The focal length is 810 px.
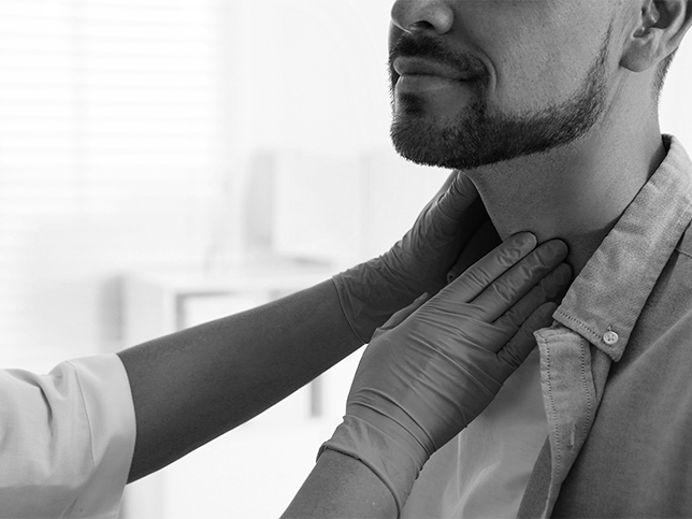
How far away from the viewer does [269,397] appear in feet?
4.16

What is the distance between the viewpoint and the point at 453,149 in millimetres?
1027

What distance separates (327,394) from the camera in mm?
2797

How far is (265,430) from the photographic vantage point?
2.77 m

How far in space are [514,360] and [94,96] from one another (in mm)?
2111

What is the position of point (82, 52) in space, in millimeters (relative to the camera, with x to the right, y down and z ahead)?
(-881, -693, 2707)

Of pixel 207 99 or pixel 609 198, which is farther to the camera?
pixel 207 99

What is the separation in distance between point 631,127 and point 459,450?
20.0 inches

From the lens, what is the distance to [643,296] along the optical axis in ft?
3.13

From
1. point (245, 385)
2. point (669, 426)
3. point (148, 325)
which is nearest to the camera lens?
point (669, 426)

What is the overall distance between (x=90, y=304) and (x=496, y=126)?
209 cm

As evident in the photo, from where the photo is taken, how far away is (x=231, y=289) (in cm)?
263

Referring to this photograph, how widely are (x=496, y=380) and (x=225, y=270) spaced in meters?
2.00

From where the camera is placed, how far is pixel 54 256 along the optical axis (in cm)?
274

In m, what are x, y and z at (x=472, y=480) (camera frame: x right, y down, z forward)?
(0.17, 0.30, 1.10)

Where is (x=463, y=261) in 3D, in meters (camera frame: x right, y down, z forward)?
(0.18, 0.00, 1.26)

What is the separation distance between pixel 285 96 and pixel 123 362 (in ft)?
6.27

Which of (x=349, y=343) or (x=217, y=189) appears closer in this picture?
(x=349, y=343)

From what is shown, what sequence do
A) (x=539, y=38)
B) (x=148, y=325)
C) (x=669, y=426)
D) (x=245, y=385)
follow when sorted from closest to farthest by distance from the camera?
(x=669, y=426), (x=539, y=38), (x=245, y=385), (x=148, y=325)

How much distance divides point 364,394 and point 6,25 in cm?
215

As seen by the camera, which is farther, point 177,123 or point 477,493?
point 177,123

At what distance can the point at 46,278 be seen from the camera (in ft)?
8.99

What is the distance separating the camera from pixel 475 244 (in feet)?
4.13
